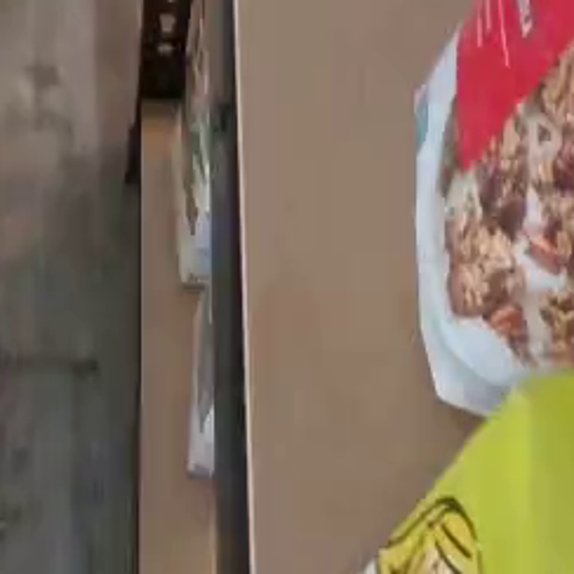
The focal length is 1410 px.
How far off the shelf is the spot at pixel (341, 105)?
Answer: Around 0.0 centimeters
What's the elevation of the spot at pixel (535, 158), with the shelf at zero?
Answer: Around 7.2 centimeters
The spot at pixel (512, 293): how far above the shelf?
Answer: Around 4.7 centimeters
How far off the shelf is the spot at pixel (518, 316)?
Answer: Around 4.4 centimeters
